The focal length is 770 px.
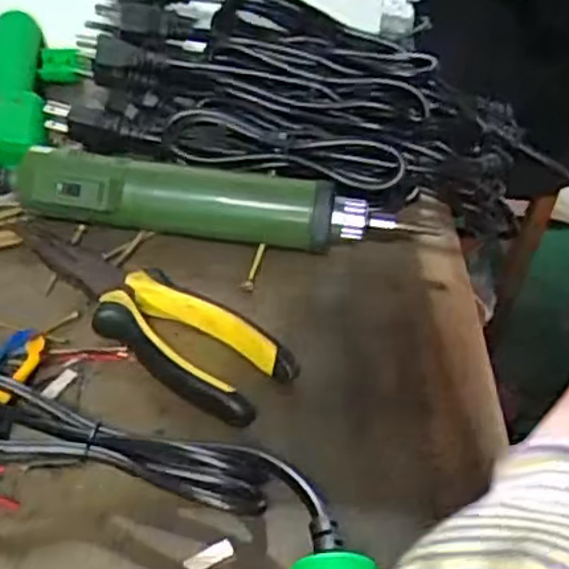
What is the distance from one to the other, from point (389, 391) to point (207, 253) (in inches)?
5.39

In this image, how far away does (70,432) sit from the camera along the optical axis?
322mm

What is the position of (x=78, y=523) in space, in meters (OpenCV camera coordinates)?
(-0.087, 0.100, 0.316)

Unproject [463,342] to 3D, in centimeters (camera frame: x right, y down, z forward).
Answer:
(9.7, 3.1, 41.9)

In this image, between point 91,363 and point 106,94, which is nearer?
point 91,363

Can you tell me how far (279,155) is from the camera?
487 millimetres

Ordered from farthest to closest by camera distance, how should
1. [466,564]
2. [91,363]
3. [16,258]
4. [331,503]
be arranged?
[16,258], [91,363], [331,503], [466,564]

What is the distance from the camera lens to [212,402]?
358 millimetres

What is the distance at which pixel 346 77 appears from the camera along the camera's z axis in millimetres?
540

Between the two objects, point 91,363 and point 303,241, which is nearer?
point 91,363

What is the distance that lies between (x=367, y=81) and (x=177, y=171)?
0.571 feet

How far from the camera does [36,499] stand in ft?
1.064

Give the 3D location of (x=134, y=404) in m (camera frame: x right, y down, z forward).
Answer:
(-0.073, 0.058, 0.369)

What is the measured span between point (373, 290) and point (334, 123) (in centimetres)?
13.6

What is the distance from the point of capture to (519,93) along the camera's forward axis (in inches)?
37.08

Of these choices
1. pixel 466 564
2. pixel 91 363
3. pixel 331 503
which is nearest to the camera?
pixel 466 564

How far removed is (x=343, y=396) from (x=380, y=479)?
53mm

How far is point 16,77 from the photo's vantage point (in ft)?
1.646

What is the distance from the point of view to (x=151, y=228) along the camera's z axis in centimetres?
45.5

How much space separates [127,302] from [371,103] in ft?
0.794

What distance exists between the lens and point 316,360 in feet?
1.312

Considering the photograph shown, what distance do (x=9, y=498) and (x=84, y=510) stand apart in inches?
1.31
